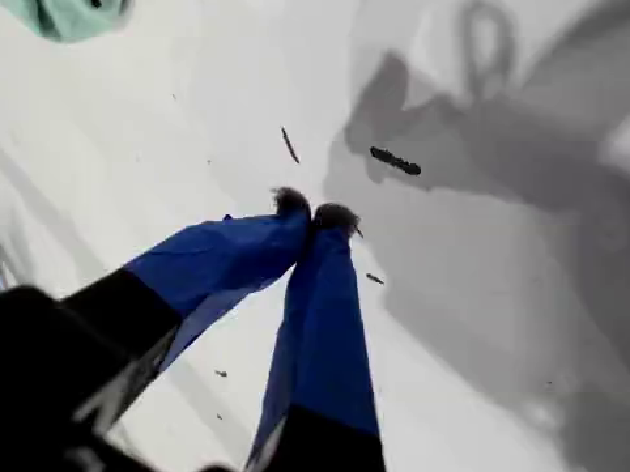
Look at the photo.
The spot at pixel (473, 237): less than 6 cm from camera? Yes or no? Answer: No
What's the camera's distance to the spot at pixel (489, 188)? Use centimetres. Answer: 12.4
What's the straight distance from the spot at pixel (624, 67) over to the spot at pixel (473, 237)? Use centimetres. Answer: 4.4
